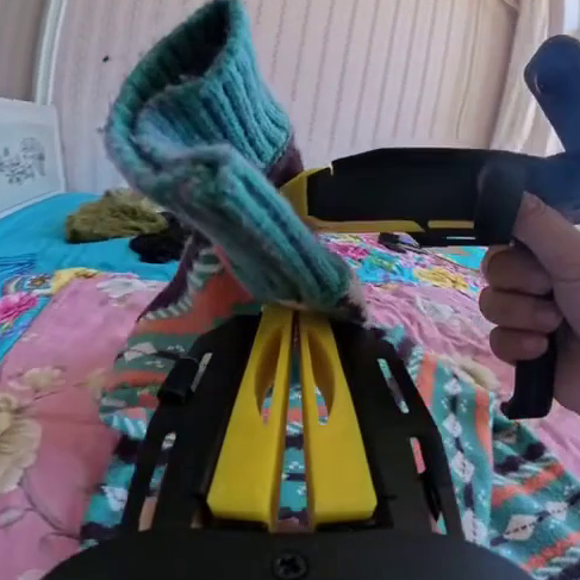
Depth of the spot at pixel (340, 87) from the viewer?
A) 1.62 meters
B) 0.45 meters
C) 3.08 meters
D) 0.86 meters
A
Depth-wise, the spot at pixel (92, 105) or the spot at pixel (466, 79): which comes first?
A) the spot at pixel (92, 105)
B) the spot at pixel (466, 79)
A
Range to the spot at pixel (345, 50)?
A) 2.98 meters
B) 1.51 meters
B
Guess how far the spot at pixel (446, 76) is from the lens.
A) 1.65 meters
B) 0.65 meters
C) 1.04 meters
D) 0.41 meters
A
